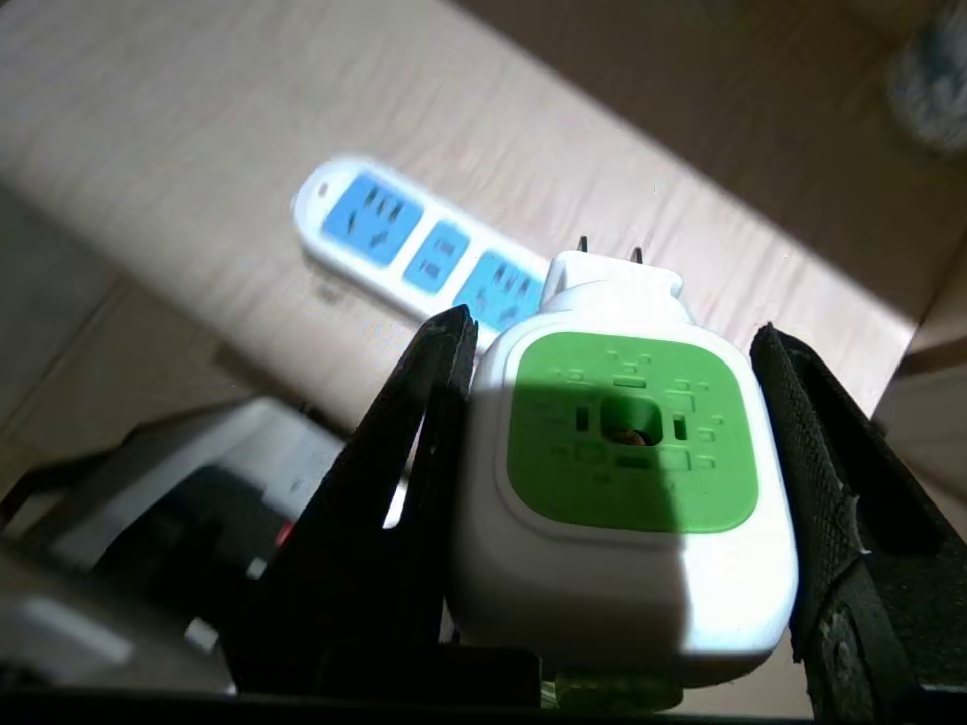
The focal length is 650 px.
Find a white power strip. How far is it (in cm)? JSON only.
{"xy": [402, 243], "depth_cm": 28.6}
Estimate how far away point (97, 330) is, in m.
0.983
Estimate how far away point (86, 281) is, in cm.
99.3
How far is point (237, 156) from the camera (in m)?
0.316
